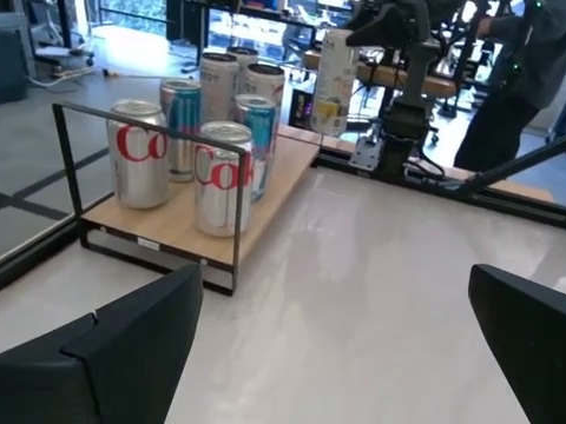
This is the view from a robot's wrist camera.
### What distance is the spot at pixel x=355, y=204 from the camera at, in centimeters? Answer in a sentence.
The z-distance from the camera to the spot at pixel x=355, y=204 is 66.6 cm.

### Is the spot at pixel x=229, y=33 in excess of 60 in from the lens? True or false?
true

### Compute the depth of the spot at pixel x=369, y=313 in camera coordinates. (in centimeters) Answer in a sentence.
The range from the camera to the spot at pixel x=369, y=313 is 44.9 cm.

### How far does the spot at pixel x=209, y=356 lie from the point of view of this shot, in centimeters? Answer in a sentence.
Looking through the camera, the spot at pixel x=209, y=356 is about 37.7 cm away.

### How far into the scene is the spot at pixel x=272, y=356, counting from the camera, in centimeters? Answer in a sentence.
In this image, the depth of the spot at pixel x=272, y=356 is roughly 38.6 cm.

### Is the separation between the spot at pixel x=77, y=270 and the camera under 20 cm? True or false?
false

